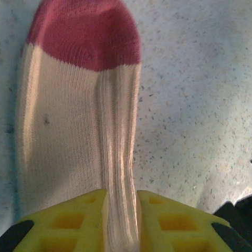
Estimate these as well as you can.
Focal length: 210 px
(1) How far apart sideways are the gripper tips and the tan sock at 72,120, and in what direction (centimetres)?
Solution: left by 3.0
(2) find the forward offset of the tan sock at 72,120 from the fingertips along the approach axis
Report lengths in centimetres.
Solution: 4.4
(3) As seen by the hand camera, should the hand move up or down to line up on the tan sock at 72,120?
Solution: up
